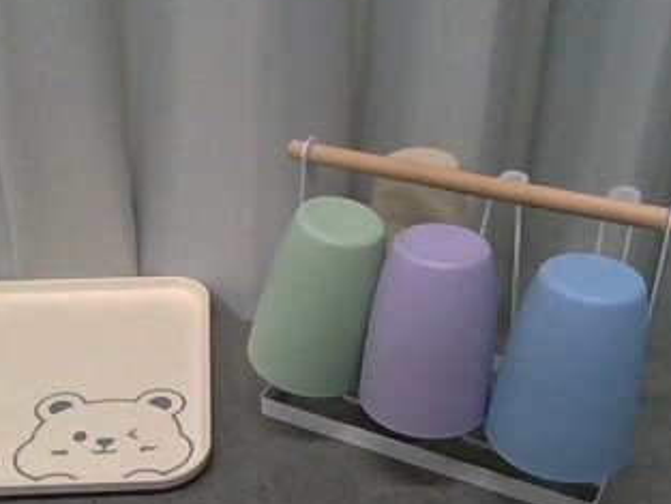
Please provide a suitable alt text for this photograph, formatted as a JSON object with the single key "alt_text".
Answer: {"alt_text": "Pastel cups hanging upside down on a rack with a wooden handle, beside a cream tray bearing a bear drawing, in front of a grey curtain."}
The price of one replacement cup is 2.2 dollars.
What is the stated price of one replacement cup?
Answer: The stated price of one replacement cup is 2.2 dollars.
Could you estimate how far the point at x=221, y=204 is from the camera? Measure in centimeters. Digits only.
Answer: 69.3
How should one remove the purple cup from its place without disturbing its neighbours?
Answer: One should grip the purple cup gently by its sides and lift it straight along its peg, taking care not to knock the cups beside it.
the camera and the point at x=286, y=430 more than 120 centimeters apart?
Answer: no
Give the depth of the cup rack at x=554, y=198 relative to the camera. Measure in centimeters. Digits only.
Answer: 53.5
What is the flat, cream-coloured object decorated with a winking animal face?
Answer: It is a tray with rounded corners.
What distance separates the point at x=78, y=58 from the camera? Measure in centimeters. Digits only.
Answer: 63.2
